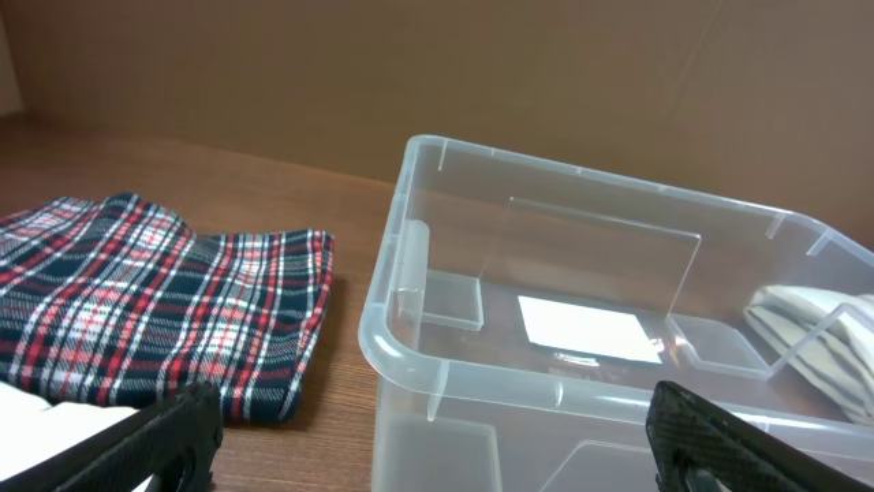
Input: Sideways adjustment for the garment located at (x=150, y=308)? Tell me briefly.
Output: Roughly 17.9 centimeters left for the garment located at (x=150, y=308).
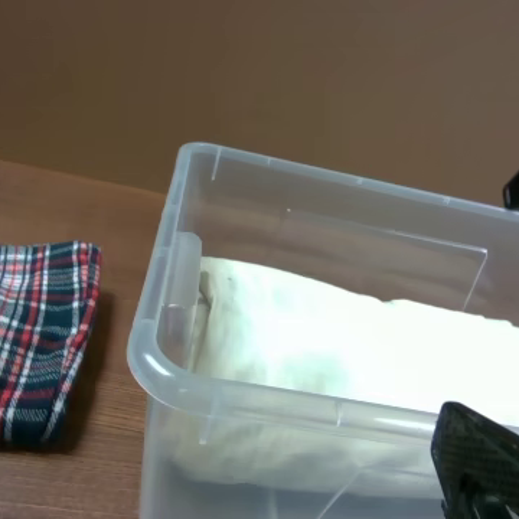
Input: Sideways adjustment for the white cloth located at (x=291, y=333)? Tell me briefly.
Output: Roughly 5.5 centimeters right for the white cloth located at (x=291, y=333).
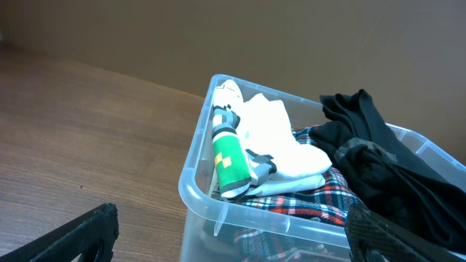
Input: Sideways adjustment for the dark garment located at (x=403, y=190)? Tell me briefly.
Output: Roughly 16.9 centimeters right for the dark garment located at (x=403, y=190).
